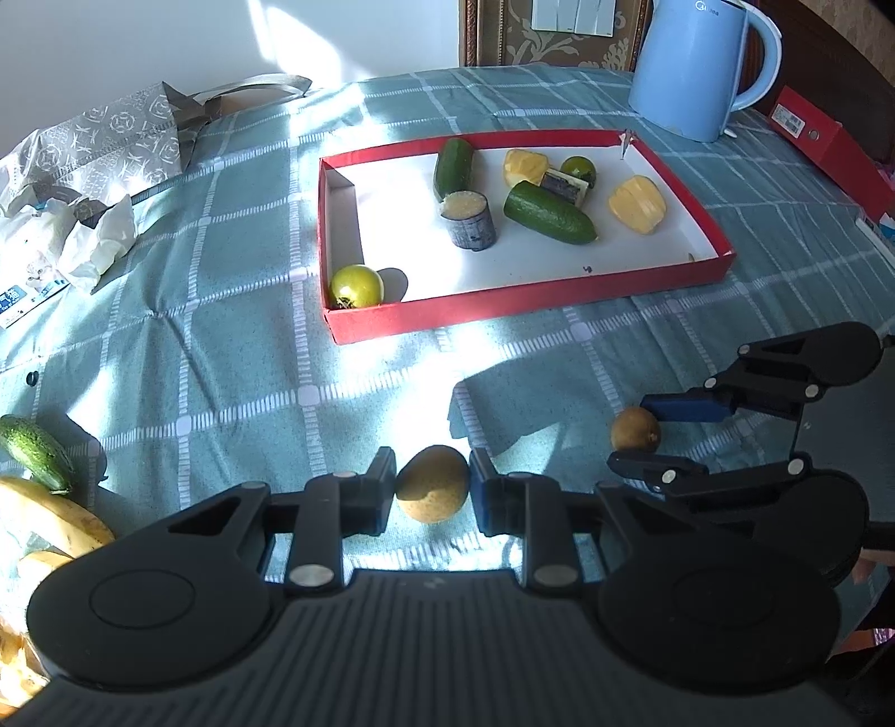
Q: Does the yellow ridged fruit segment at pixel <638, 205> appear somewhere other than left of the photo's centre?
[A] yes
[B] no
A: A
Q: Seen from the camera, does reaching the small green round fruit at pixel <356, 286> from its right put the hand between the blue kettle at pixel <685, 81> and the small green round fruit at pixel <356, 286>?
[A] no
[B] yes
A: B
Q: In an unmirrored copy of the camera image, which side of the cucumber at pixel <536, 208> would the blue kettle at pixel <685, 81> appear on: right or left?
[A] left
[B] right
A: B
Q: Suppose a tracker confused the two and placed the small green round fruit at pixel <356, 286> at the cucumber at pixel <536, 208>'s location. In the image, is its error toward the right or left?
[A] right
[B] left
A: A
